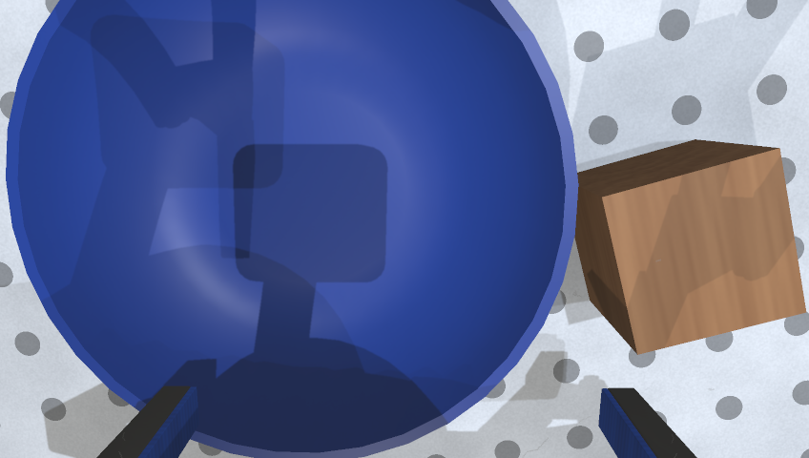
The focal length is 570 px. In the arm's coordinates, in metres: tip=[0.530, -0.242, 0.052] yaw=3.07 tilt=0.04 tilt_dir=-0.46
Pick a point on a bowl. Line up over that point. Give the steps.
Bowl: pixel (294, 208)
Spot straight below the gripper: (403, 358)
Offset right in the picture ~ -0.032 m
Offset up in the picture ~ 0.041 m
Picture right, in the arm's axes = (cos(yaw), sin(yaw)) = (cos(3.07), sin(3.07)) = (-0.997, 0.072)
Picture up, in the arm's axes = (-sin(yaw), cos(yaw)) = (-0.072, -0.997)
Move = offset right * picture right + offset up * picture up = -0.032 * (-0.997, 0.072) + 0.041 * (-0.072, -0.997) = (0.029, -0.043) m
New position = tip + move = (0.530, -0.242) + (0.029, -0.043) = (0.559, -0.285) m
Length of the move = sqrt(0.029**2 + (-0.043)**2) = 0.052 m
Already lined up (within 0.02 m)? 0.052 >= 0.02, so no
